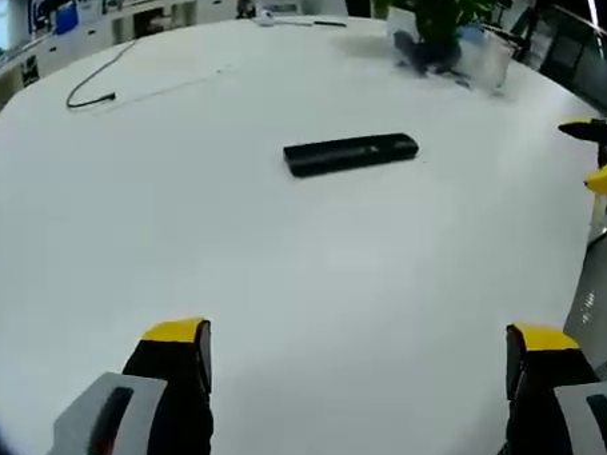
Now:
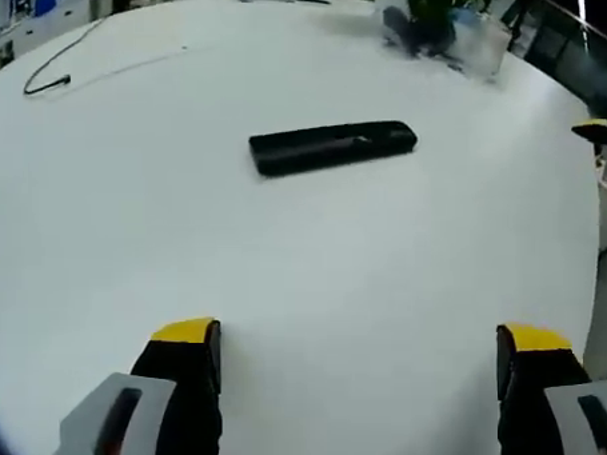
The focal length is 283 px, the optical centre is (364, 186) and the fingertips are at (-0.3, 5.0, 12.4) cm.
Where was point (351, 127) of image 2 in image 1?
[359, 139]
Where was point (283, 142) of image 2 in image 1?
[295, 153]
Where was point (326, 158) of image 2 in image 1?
[332, 165]
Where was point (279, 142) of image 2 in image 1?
[292, 153]
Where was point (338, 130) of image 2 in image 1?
[346, 143]
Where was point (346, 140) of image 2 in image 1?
[354, 151]
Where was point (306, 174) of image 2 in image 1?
[320, 177]
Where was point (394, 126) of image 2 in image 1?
[398, 137]
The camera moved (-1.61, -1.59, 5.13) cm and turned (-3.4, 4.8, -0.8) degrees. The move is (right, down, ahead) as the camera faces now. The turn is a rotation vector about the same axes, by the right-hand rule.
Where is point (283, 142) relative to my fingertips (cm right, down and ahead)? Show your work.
Same point in image 1: (295, 153)
Lens distortion: too large to triangulate
Depth: about 21.2 cm
Right of the camera: about -6.3 cm
Down from the camera: about -3.4 cm
From the fingertips = (right, down, depth) - fingertips = (-6.3, -3.4, 21.2) - (-0.3, 5.0, 12.4) = (-6.0, -8.4, 8.8) cm
Between the fingers? no
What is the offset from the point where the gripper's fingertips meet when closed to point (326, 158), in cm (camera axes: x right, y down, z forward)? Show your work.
Same point in image 1: (332, 165)
Lens distortion: too large to triangulate
Depth: about 22.2 cm
Right of the camera = (x - centre x) * depth / focal length = (326 - 364) * 22.2 / 283 = -3.0 cm
Down from the camera = (y - centre y) * depth / focal length = (158 - 186) * 22.2 / 283 = -2.2 cm
From the fingertips = (right, down, depth) - fingertips = (-3.0, -2.2, 22.2) - (-0.3, 5.0, 12.4) = (-2.7, -7.2, 9.8) cm
Between the fingers? no
